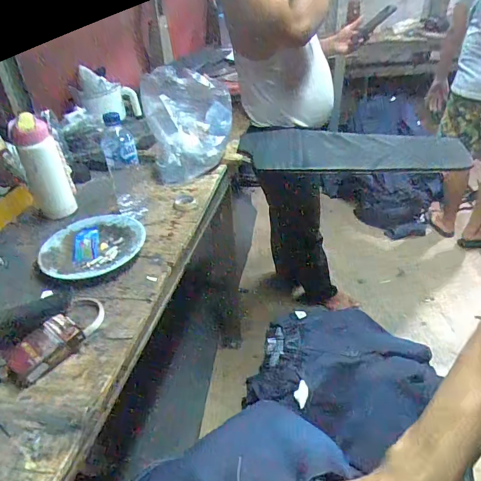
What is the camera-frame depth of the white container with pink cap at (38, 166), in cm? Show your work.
Edge pixels: (23, 112), (63, 218)
Physical span across the line of sight ≈ 24.5 cm
Apparent span = √((63 - 23)² + (218 - 112)²) = 113 px
Focal length ≈ 390 px
Depth = focal length × physical span / apparent span = 390 × 24.5 / 113 = 84.6 cm
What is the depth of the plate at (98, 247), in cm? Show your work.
Edge pixels: (37, 261), (146, 234)
Physical span across the line of sight ≈ 21.4 cm
Apparent span = √((146 - 37)² + (261 - 234)²) = 112 px
Depth = focal length × physical span / apparent span = 390 × 21.4 / 112 = 74.5 cm
